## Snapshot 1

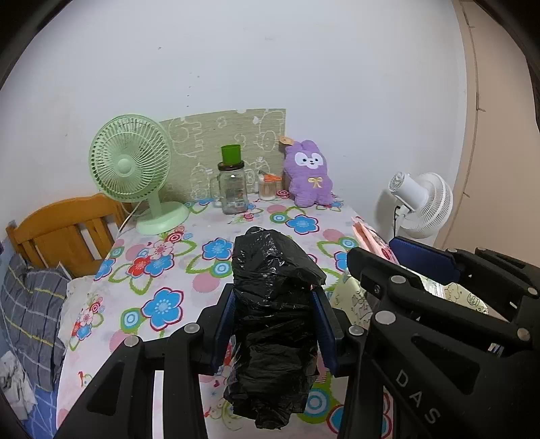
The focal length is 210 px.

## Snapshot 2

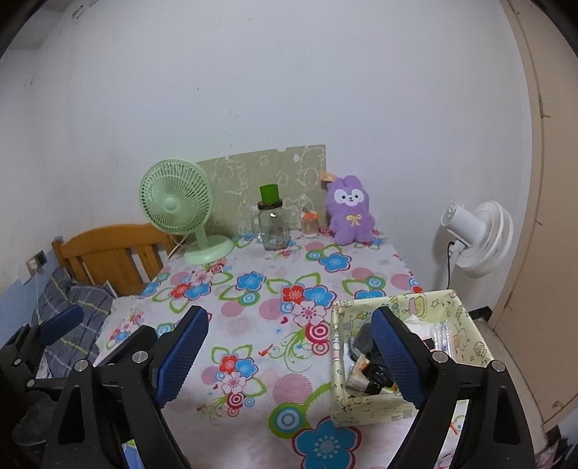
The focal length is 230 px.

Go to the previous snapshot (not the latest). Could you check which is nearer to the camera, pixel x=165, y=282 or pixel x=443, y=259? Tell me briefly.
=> Pixel x=443, y=259 sits closer.
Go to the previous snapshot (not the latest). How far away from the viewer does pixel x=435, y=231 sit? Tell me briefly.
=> About 599 millimeters.
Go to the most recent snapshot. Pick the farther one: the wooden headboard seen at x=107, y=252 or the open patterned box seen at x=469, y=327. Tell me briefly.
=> That's the wooden headboard.
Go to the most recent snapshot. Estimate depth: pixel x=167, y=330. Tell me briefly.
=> I'd say 398 millimeters.
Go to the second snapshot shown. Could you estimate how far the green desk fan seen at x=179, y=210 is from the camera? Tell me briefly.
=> Around 539 millimeters.
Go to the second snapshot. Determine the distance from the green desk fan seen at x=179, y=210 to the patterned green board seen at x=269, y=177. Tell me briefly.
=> Approximately 315 millimeters.
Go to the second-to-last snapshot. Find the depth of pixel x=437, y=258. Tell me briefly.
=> Somewhere near 94 millimeters.
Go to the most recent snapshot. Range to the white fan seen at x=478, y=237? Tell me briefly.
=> Around 577 millimeters.
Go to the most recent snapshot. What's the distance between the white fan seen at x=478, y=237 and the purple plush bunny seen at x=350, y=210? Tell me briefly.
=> About 467 millimeters apart.
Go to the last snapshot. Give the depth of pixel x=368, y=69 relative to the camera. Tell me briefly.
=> 572 millimeters, roughly.
